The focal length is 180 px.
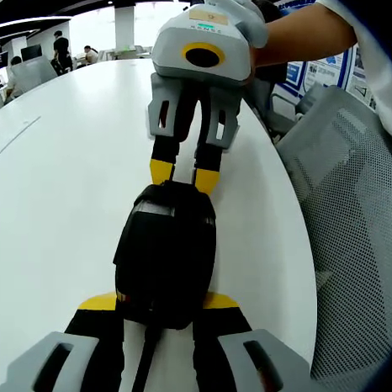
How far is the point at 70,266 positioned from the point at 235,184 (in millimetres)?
209

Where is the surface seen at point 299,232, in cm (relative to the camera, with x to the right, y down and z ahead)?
(13.5, 4.3, 19.8)

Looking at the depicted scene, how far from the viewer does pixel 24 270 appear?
10.1 centimetres

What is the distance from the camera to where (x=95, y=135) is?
0.26m

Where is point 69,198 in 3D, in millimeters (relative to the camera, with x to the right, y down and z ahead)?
(-144, 1, 168)

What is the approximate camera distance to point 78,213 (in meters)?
0.16

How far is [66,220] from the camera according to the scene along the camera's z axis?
0.15m

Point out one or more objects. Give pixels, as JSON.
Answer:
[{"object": "grey mesh chair", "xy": [361, 211]}]

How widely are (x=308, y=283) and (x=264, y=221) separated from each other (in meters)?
0.09

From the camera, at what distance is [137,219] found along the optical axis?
0.07 meters

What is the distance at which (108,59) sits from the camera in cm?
316.5

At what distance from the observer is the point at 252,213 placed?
0.663 feet

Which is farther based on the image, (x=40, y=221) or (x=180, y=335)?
(x=40, y=221)

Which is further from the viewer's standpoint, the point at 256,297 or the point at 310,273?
the point at 310,273

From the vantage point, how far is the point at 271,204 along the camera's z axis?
0.722ft

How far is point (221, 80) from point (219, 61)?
2.3 cm

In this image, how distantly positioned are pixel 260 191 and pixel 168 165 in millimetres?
135

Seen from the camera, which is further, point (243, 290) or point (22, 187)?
point (22, 187)
